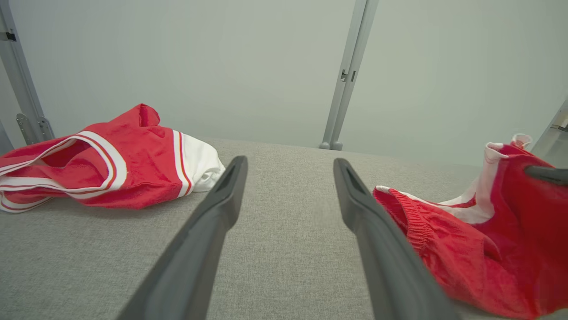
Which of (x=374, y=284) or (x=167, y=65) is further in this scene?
(x=167, y=65)

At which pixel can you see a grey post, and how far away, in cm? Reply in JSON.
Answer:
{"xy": [345, 75], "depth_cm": 69.1}

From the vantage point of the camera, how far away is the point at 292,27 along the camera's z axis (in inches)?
23.99

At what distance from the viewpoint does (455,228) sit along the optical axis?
20.8 cm

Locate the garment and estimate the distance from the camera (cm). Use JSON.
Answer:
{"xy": [466, 240], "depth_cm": 20.1}

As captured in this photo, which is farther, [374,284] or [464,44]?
[464,44]

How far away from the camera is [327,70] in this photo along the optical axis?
0.672 metres

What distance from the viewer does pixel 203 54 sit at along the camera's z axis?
0.627 m

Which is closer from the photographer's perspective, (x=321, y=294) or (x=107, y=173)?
(x=321, y=294)

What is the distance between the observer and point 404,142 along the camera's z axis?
0.838 m

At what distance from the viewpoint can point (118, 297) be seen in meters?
0.173

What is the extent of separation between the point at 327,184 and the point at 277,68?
452mm

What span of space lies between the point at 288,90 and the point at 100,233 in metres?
0.592

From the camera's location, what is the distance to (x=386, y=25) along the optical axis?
2.070ft

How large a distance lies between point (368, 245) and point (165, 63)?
73.8 centimetres

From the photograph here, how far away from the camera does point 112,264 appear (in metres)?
0.194

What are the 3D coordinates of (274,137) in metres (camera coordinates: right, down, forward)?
(-0.032, -0.055, 0.770)

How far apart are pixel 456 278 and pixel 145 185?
0.316m

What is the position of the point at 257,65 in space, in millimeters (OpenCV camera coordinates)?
(-80, -263, 652)
